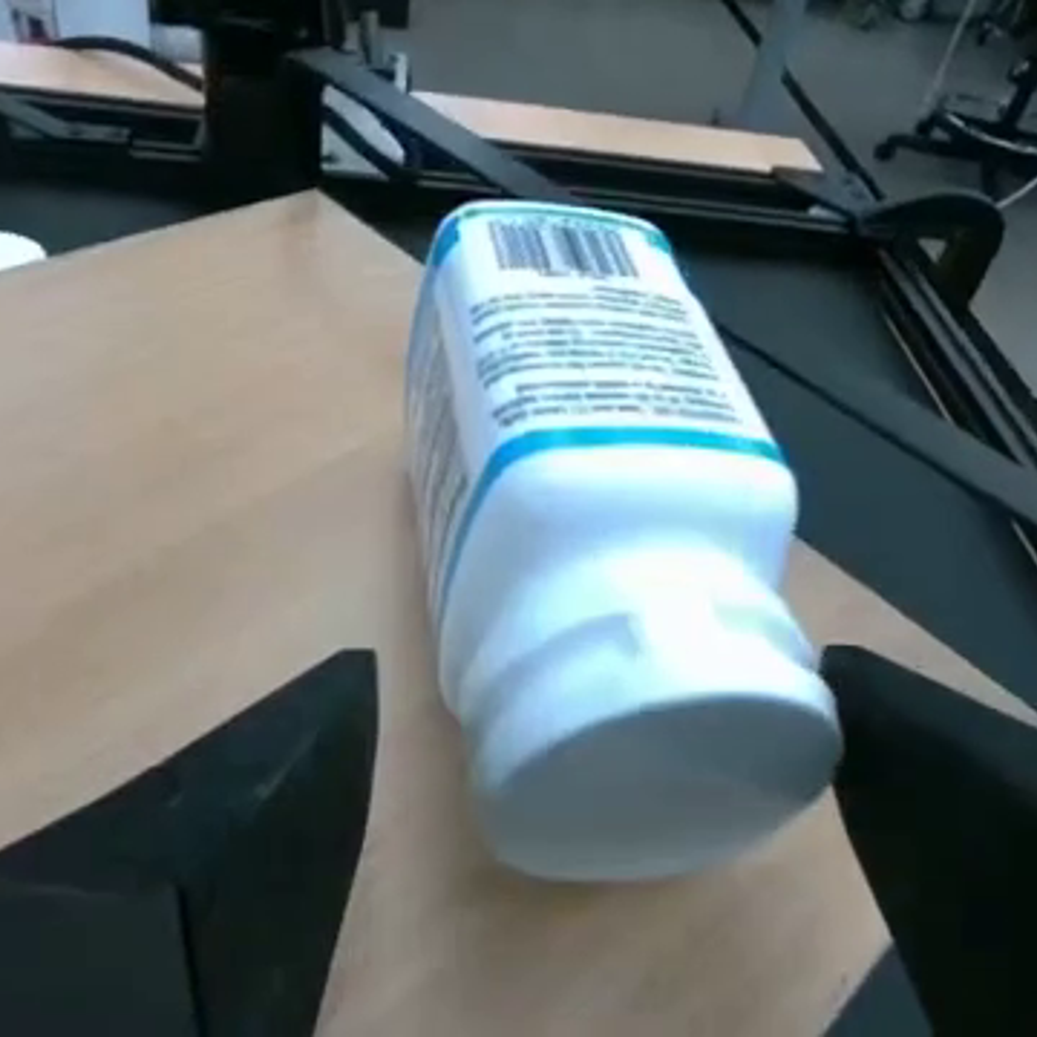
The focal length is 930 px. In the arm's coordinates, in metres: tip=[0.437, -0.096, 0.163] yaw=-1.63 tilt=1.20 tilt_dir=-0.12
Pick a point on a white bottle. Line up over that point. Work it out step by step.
White bottle: pixel (594, 519)
Where the gripper would land: (594, 679)
Gap right in the image ≈ -0.005 m
Gap up in the image ≈ 0.002 m
Image right, in the arm's axes = (cos(yaw), sin(yaw)) = (cos(-1.63), sin(-1.63)) = (-0.059, -0.998)
Image up, in the arm's axes = (-sin(yaw), cos(yaw)) = (0.998, -0.059)
Move = gap right × image right + gap up × image up = -0.005 × (-0.059, -0.998) + 0.002 × (0.998, -0.059) = (0.002, 0.005) m
Target = tip + move = (0.437, -0.096) + (0.002, 0.005) = (0.439, -0.091) m
Length of the move = √(0.002² + 0.005²) = 0.005 m
Lined up before the move (within 0.02 m)? 0.005 < 0.02, so yes
